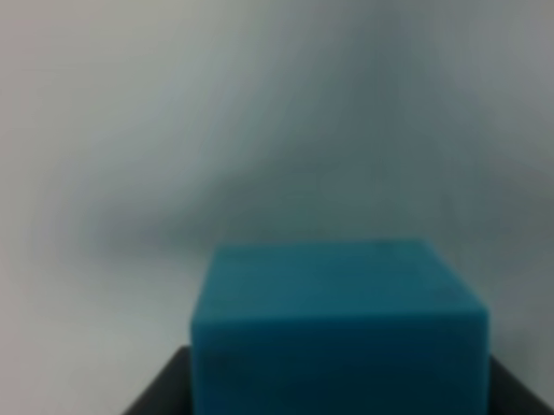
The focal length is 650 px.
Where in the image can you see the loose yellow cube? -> can't see any loose yellow cube
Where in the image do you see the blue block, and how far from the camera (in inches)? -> (339, 348), 4.1 in
